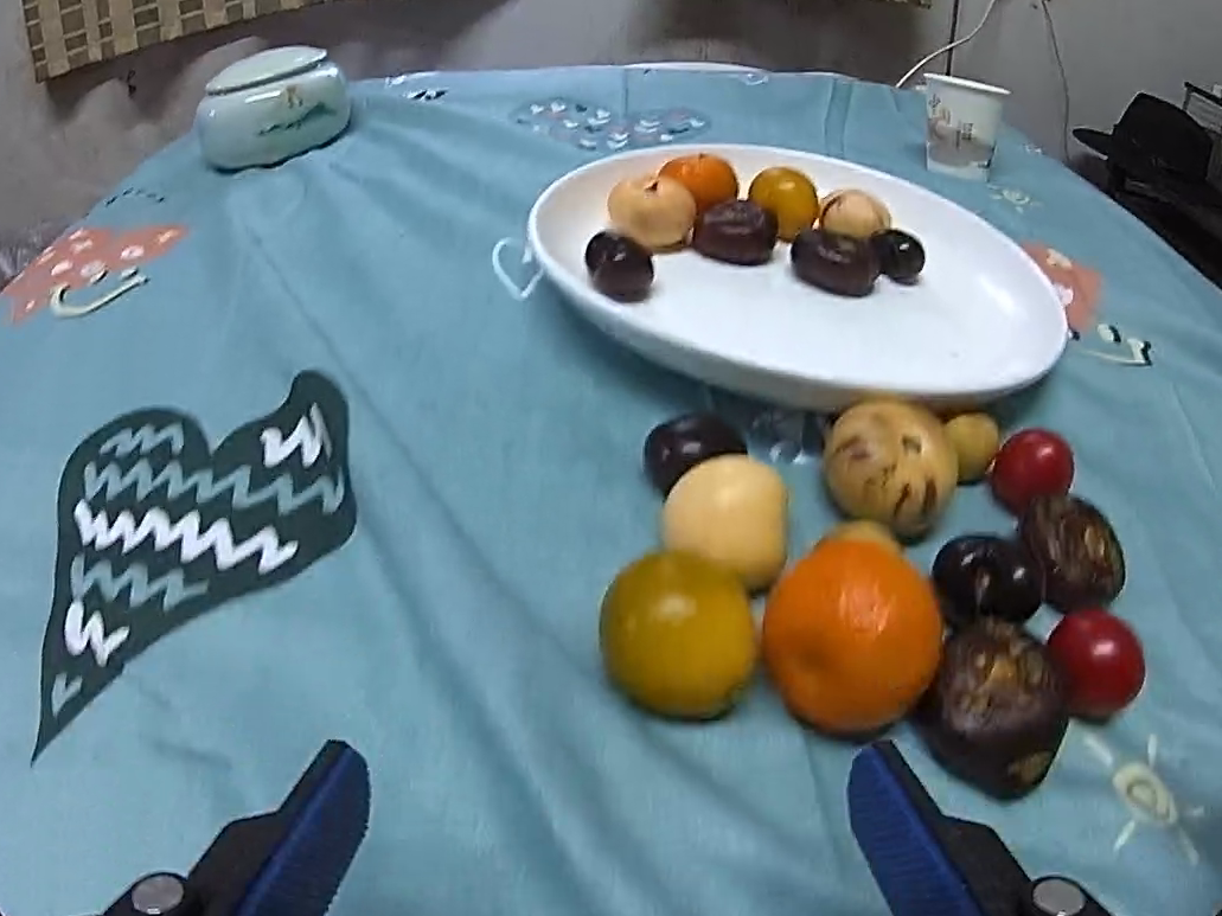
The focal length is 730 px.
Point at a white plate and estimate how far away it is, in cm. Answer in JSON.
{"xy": [984, 322], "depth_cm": 30.9}
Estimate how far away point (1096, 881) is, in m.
0.14
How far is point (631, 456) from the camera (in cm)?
24.8
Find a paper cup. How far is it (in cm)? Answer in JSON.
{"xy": [964, 108], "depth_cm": 43.0}
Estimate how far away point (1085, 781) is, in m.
0.16
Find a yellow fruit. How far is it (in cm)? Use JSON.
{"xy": [675, 616], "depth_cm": 16.6}
